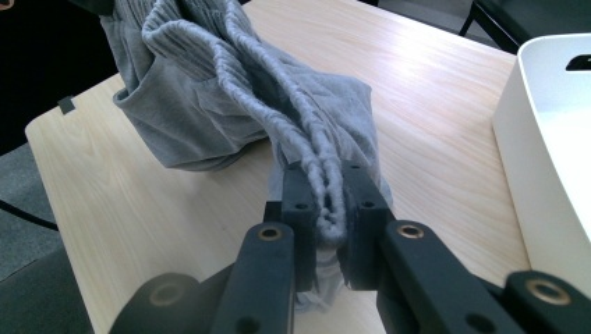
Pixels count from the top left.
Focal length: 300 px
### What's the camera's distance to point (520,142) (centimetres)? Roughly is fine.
27

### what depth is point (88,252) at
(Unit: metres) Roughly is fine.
0.34

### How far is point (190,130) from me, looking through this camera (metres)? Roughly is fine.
0.25

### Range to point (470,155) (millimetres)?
336

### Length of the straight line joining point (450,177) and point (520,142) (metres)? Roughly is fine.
0.07

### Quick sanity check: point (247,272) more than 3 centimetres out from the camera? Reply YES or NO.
YES

